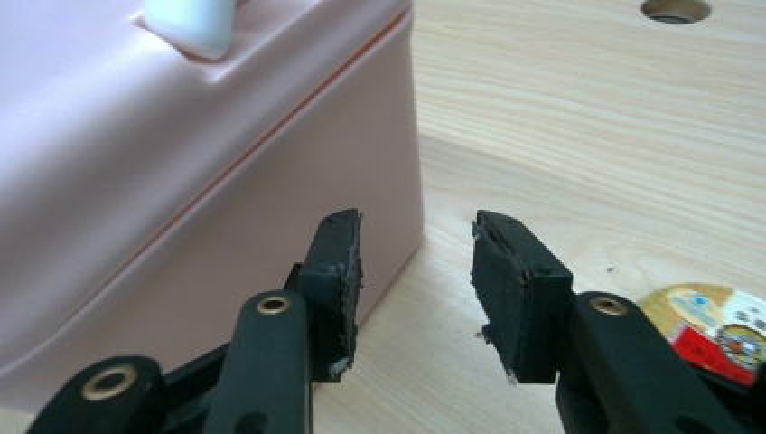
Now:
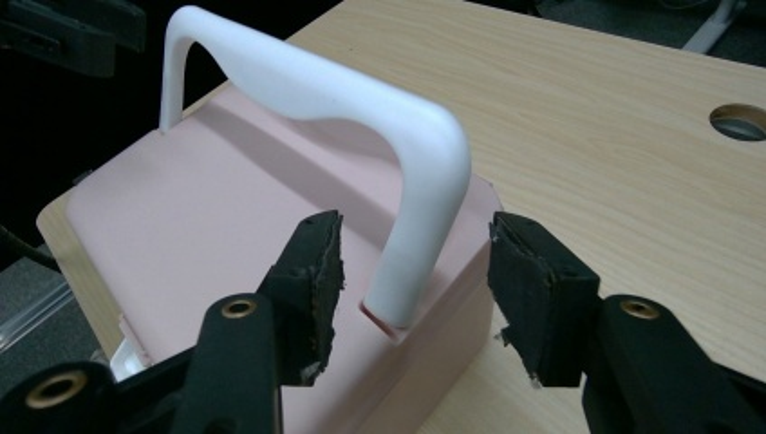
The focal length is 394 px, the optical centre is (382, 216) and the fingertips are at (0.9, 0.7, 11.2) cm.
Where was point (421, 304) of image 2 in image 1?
[253, 31]
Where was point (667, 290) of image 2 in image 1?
[626, 165]
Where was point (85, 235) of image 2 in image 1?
out of view
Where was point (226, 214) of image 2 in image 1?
out of view
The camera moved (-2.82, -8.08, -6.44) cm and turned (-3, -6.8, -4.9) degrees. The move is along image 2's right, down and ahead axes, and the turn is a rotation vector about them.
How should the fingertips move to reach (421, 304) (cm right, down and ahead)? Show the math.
Match in image 1: (253, 31)
Lens distortion: small
Without the rotation = (253, 31) rotated by (3, 6.8, 4.9) degrees = (317, 3)
Shift in y = 3 - 304 = -301 px
Pixels from centre = 3 - 216 = -213 px
Depth = (focal length * move down - pixels from centre * move ahead) / shift = (394 * (-8.08) - (-213) * (-6.44)) / (-301) = (-3183.52 - 1371.72) / (-301) = -4555.24 / (-301) = 15.1 cm
Right of the camera = (x - centre x) * depth / focal length = (421 - 382) * 15.1 / 394 = 1.5 cm
Down from the camera = (y - centre y) * depth / focal length = (304 - 216) * 15.1 / 394 = 3.4 cm
Offset = (right, down, depth) - fingertips = (1.5, 3.4, 15.1) - (0.9, 0.7, 11.2) = (0.6, 2.7, 3.9) cm
Is that point where the fingertips would close? no
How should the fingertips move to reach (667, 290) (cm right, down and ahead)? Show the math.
Match in image 1: (626, 165)
Lens distortion: small
Without the rotation = (626, 165) rotated by (3, 6.8, 4.9) degrees = (703, 164)
Shift in y = 164 - 290 = -126 px
Pixels from centre = 164 - 216 = -52 px
Depth = (focal length * move down - pixels from centre * move ahead) / shift = (394 * (-8.08) - (-52) * (-6.44)) / (-126) = (-3183.52 - 334.88) / (-126) = -3518.4 / (-126) = 27.9 cm
Right of the camera ≈ 20.4 cm
Down from the camera ≈ 5.3 cm
Offset = (right, down, depth) - fingertips = (20.4, 5.3, 27.9) - (0.9, 0.7, 11.2) = (19.5, 4.6, 16.7) cm
Is that point where the fingertips would close? no
